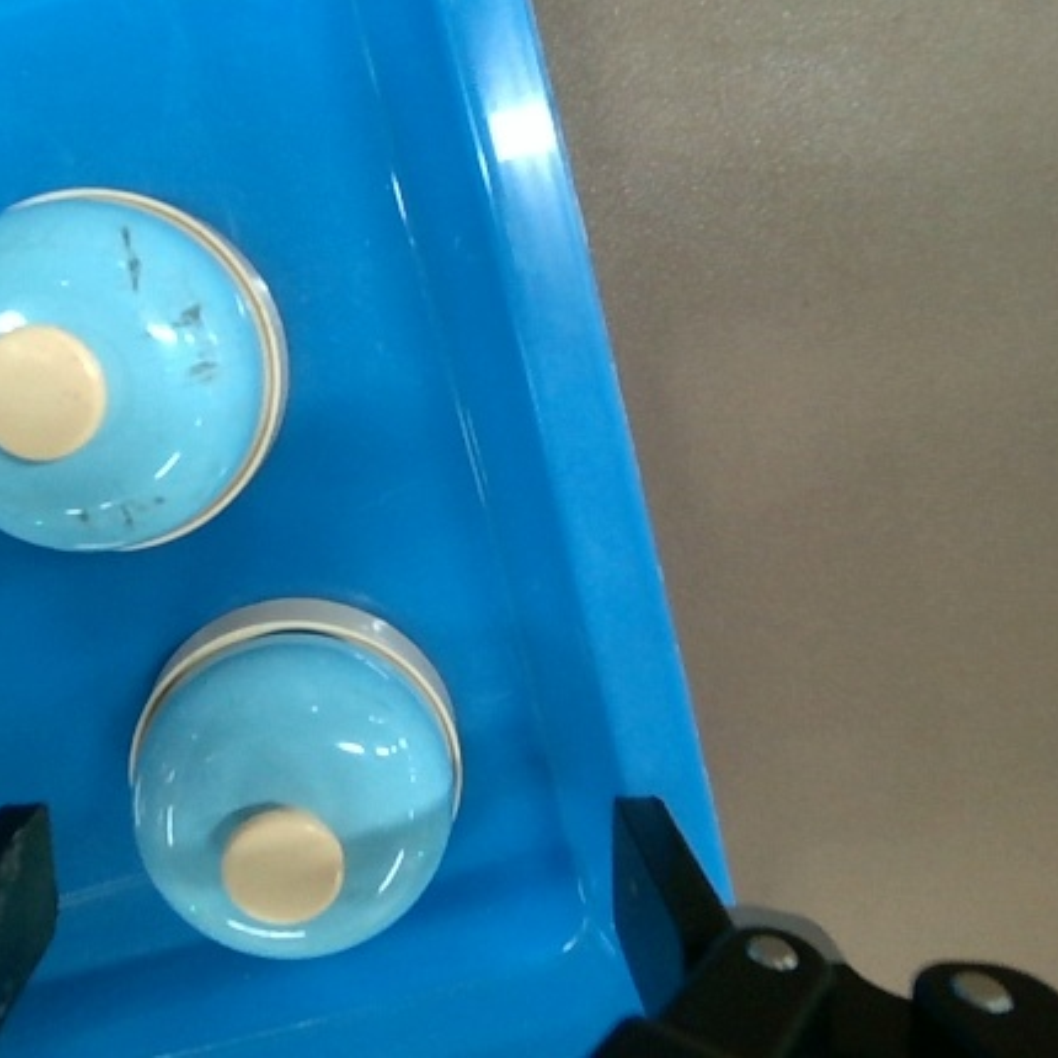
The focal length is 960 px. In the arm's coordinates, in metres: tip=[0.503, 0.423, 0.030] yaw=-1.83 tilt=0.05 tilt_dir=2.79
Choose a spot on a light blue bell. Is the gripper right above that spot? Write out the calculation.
Light blue bell: at (296, 776)
Going straight down, the gripper lands at: (331, 817)
Error right in the image ≈ -0.006 m
Error up in the image ≈ 0.010 m
Image right, in the arm's axes = (cos(yaw), sin(yaw)) = (cos(-1.83), sin(-1.83)) = (-0.256, -0.967)
Image up, in the arm's axes = (-sin(yaw), cos(yaw)) = (0.967, -0.256)
Move = error right × image right + error up × image up = -0.006 × (-0.256, -0.967) + 0.010 × (0.967, -0.256) = (0.011, 0.003) m
New position = tip + move = (0.503, 0.423) + (0.011, 0.003) = (0.514, 0.426) m
Distance to move = √(0.011² + 0.003²) = 0.011 m
Lined up (within 0.02 m)? 0.011 < 0.02, so yes
